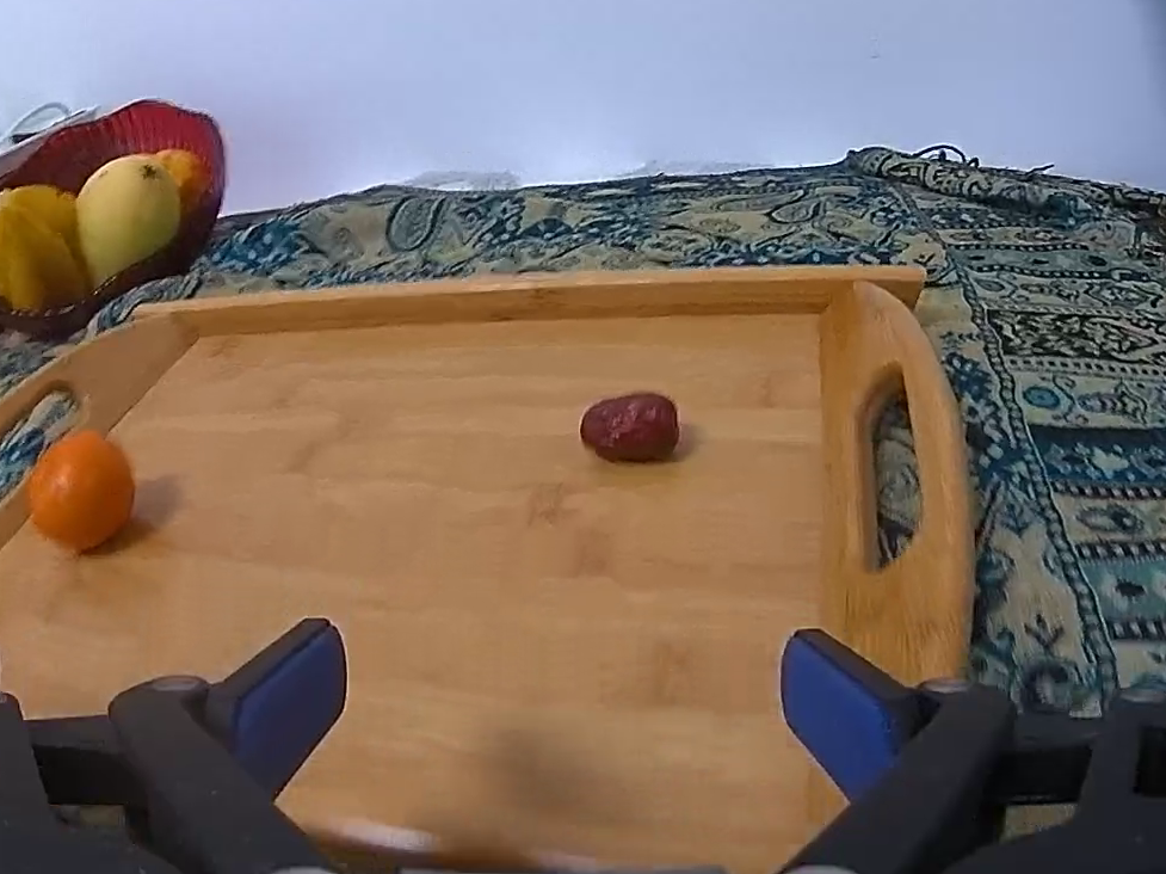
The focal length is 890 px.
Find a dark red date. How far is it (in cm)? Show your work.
Position in the image: (633, 428)
Edges: (580, 426), (679, 426)
Apparent span = 679 - 580 = 99 px
Actual span: about 3.1 cm
Distance = focal length * actual span / apparent span = 890 * 3.1 / 99 = 27.9 cm
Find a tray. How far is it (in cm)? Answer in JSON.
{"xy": [566, 632], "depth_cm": 22.6}
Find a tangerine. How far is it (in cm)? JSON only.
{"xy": [82, 475], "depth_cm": 27.2}
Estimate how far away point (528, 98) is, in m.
0.664
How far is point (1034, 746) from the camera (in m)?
0.078
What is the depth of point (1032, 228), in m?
0.425
